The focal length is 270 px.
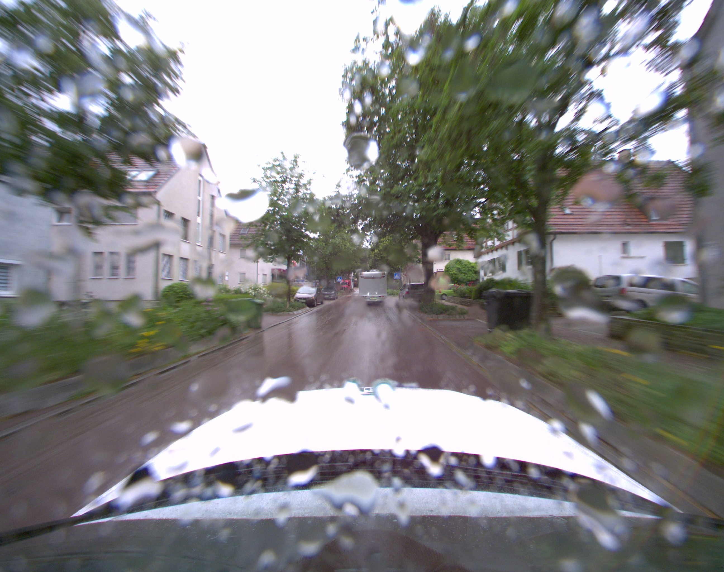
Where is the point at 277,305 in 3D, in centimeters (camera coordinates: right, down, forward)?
(-504, 120, 1520)

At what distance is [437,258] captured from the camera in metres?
35.4

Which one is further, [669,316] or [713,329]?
[669,316]

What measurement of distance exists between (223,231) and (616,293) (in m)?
26.8

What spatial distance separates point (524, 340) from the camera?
16.8ft

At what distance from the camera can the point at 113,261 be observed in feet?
53.8

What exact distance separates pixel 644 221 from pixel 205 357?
2323 cm

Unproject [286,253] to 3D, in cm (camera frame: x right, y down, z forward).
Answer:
(-489, -187, 1641)

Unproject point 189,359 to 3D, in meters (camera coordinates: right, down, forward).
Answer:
(-3.90, 1.62, 5.94)

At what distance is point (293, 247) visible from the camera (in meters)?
17.3

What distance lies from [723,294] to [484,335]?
304 inches

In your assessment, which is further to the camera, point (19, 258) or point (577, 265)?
point (577, 265)

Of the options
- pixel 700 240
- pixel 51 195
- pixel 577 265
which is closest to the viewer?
pixel 51 195

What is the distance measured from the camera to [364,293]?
21099mm

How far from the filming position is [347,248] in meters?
34.2

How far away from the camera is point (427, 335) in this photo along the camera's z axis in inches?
326

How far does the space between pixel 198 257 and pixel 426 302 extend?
1698cm

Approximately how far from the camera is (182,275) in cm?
1893

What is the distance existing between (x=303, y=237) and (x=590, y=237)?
17.1 m

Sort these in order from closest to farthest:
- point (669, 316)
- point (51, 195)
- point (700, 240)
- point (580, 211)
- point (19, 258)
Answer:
point (51, 195), point (669, 316), point (700, 240), point (19, 258), point (580, 211)

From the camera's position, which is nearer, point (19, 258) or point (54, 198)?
point (54, 198)

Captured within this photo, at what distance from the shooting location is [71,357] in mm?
4277

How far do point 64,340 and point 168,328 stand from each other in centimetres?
193
